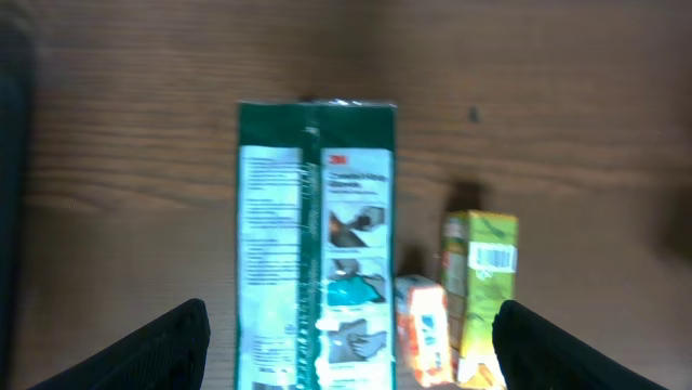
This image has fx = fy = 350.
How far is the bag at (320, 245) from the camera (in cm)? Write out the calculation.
Real size ≈ 13.1 cm
Endpoints: (238, 245), (391, 245)
Size in the image = 391 - 238 = 153 px
Distance from the camera = focal length · real size / size in the image = 350 · 13.1 / 153 = 30.0 cm
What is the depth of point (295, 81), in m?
0.318
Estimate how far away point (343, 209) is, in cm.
30.0
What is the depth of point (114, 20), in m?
0.306
